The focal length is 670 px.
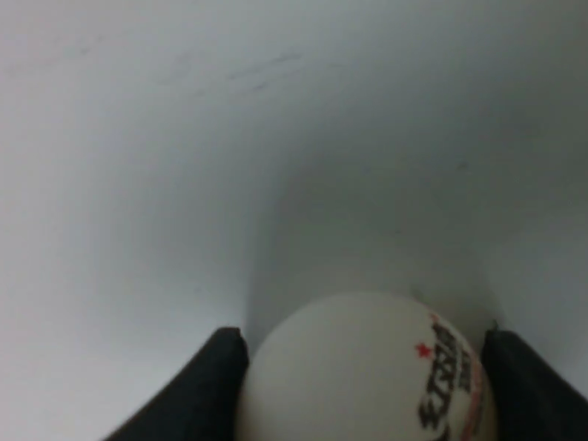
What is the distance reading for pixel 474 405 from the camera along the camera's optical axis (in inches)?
3.69

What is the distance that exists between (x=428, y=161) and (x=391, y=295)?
0.081 ft

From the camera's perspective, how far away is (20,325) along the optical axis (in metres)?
0.13

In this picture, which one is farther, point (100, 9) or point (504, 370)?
point (100, 9)

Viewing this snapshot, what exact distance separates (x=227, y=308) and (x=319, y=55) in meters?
0.05

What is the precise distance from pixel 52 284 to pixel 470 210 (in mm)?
79

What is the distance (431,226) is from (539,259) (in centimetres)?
1.9

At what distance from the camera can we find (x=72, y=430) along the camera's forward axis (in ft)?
0.44

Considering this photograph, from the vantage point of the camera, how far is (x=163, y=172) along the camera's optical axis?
123 mm

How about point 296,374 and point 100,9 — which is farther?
point 100,9

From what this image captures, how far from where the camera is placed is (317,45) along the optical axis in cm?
11.4

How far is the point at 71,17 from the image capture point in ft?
0.40

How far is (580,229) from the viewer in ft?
0.36

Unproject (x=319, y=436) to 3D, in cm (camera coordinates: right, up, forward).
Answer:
(0.4, -2.9, 9.1)

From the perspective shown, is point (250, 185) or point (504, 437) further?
point (250, 185)

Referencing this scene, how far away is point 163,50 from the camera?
4.71 inches

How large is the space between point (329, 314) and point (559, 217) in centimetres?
4.3

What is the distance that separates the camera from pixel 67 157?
127 millimetres

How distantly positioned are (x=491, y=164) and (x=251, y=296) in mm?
49

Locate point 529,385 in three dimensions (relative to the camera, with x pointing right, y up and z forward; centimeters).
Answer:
(3.3, -2.3, 9.2)

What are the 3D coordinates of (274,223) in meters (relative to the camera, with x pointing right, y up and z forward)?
(-0.003, -0.001, 0.120)
